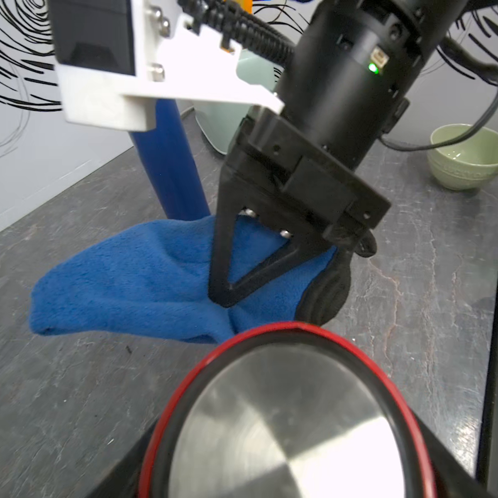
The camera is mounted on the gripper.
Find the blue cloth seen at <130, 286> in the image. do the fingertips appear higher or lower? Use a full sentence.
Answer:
In the image, the fingertips appear lower than the blue cloth seen at <130, 286>.
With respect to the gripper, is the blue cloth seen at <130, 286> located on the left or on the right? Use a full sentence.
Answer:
The blue cloth seen at <130, 286> lies to the gripper's left.
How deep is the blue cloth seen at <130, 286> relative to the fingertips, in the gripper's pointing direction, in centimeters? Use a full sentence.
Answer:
Along the gripper's pointing direction, the blue cloth seen at <130, 286> lies ahead of the fingertips by 5.6 cm.
